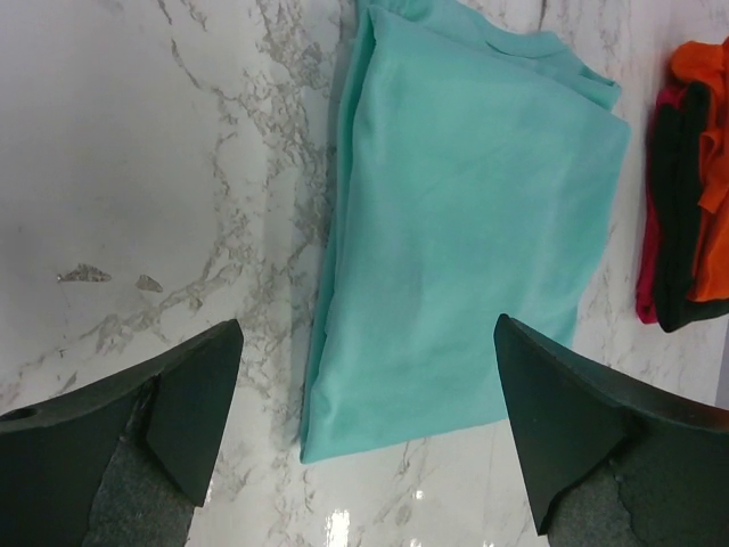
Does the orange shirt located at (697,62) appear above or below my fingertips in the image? above
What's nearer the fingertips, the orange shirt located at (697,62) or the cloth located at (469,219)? the cloth
